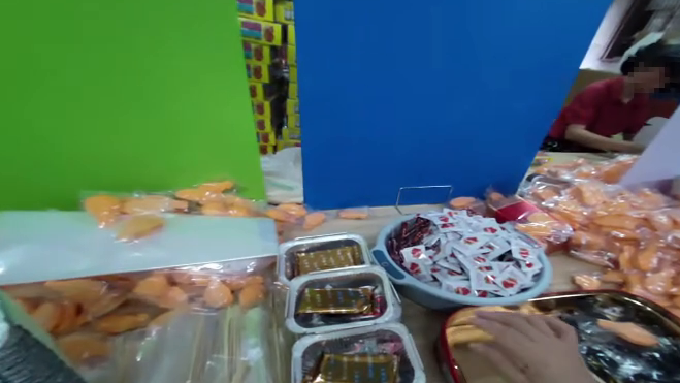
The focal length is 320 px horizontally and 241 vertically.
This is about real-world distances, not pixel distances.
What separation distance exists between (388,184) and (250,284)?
448 mm

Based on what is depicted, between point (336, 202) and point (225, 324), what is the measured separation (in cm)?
46.1

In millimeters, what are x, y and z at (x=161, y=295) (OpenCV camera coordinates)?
(-254, 201, 479)

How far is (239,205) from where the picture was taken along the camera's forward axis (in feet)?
2.103

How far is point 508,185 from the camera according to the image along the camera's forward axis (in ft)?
2.862

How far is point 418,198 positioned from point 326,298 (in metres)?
0.529

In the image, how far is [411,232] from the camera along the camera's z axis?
1.878ft

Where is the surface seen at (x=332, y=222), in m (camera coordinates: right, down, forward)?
(-0.015, 0.097, 0.756)

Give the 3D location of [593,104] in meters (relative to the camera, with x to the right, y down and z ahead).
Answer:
(1.245, -0.564, 1.528)

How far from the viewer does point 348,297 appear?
392 millimetres

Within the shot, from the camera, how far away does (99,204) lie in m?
0.535

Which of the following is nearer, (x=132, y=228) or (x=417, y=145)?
(x=132, y=228)

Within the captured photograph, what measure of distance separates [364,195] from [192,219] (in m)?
0.397

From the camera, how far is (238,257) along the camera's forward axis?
49.9cm

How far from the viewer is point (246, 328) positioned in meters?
0.399

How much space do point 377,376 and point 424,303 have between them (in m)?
0.187

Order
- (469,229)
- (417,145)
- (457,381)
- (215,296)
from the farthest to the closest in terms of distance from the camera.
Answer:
(417,145), (469,229), (215,296), (457,381)

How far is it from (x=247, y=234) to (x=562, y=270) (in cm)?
63.2

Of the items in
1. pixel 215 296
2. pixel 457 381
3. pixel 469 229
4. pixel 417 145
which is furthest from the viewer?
pixel 417 145

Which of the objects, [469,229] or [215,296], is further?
[469,229]

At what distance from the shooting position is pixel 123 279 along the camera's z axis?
0.496 m

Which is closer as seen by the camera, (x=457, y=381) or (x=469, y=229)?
(x=457, y=381)

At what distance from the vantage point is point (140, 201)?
567 mm
